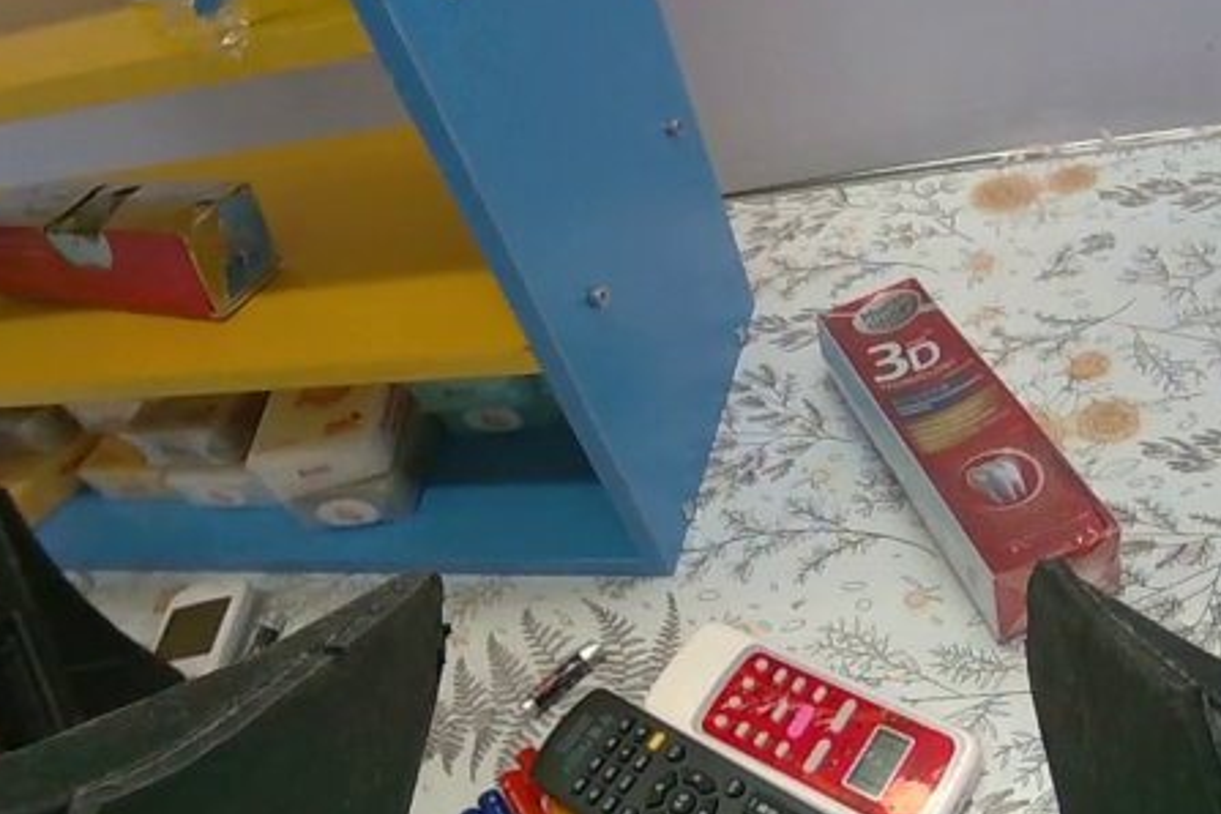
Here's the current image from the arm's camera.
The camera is 37.7 cm above the table.
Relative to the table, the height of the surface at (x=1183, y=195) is 0.0 cm.
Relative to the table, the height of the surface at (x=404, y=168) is 14.5 cm.
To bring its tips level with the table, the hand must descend 26.1 cm.
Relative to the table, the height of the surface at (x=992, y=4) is 8.8 cm.
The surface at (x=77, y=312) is 14.4 cm above the table.
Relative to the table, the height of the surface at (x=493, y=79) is 23.5 cm.
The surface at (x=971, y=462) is 4.1 cm above the table.
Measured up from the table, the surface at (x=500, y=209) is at 20.3 cm.
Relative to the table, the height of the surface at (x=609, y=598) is 0.0 cm.
